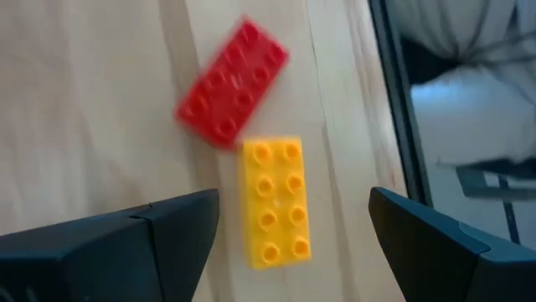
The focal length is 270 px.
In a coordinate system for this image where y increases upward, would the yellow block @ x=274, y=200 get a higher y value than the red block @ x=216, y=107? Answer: No.
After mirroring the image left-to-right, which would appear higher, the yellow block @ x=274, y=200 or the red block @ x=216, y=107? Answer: The red block.
